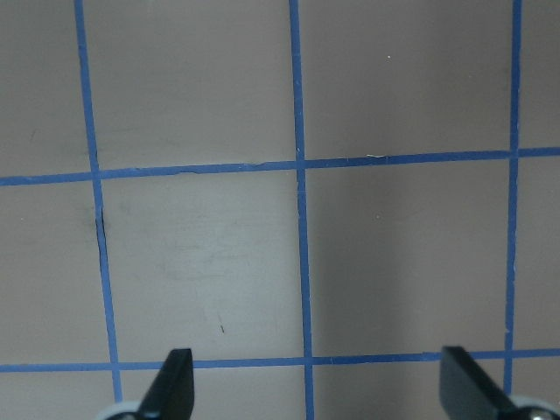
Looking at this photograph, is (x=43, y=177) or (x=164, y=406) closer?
(x=164, y=406)

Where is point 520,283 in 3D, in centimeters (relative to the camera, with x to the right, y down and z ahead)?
(27.8, 8.7, 47.5)

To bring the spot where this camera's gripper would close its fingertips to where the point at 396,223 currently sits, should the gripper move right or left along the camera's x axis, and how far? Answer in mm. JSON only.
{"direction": "right", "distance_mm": 120}

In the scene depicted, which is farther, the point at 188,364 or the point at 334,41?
the point at 334,41

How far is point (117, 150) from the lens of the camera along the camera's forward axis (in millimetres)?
471

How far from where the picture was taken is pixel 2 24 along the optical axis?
45.8 cm

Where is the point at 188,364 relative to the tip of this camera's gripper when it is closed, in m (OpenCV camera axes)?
(-0.045, -0.005, -0.022)

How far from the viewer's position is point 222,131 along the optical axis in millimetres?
465

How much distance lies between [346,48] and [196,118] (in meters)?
0.19

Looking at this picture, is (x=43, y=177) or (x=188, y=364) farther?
(x=43, y=177)

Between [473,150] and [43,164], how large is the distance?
0.50 metres

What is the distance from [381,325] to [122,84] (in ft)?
1.36

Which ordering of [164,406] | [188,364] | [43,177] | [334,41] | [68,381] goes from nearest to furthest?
[164,406]
[188,364]
[334,41]
[43,177]
[68,381]

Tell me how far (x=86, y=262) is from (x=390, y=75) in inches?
16.49

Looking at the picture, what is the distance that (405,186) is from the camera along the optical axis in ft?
1.53

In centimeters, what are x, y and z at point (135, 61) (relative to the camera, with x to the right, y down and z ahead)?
(-16.9, -16.7, 45.8)

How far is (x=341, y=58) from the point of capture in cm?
45.1

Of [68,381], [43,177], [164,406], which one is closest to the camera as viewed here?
[164,406]

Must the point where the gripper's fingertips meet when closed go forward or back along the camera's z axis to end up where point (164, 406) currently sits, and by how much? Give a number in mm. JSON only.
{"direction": "back", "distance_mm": 49}

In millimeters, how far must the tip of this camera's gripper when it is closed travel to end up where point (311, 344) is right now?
349

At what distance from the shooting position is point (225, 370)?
19.69 inches

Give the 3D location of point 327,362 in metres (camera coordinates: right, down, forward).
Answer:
(0.054, 0.188, 0.495)

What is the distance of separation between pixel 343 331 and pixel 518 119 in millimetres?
315

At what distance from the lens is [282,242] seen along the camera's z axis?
47.9 centimetres

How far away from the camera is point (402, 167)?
46.3 cm

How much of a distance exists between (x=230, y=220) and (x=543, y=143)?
36.7cm

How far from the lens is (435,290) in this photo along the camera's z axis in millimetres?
479
